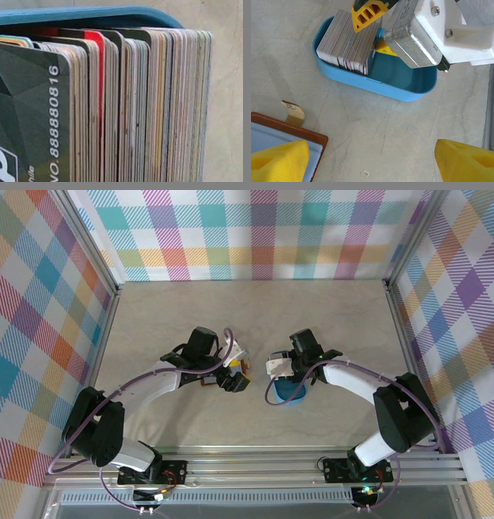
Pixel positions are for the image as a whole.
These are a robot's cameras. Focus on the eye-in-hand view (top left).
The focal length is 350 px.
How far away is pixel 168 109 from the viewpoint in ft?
0.349

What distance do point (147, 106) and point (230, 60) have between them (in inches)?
5.46

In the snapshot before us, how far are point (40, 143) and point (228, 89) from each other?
170 millimetres

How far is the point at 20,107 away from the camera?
8.2cm

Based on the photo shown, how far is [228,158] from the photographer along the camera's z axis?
244 millimetres

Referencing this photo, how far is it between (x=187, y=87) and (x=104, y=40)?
0.124ft

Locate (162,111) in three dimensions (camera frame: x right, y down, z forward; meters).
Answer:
(0.011, 0.006, 0.104)

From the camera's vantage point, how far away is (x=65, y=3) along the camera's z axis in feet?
0.477

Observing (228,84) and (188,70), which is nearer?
(188,70)

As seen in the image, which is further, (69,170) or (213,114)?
(213,114)

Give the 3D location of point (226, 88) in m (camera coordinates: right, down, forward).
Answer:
(0.063, -0.002, 0.226)

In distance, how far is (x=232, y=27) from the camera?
0.217 metres

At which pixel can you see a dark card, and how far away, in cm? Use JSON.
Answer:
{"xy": [12, 118], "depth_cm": 8.5}

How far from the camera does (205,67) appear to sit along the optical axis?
0.113 meters

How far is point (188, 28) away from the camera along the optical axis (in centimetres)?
19.4

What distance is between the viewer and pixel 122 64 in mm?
88

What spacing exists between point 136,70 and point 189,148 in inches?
1.48
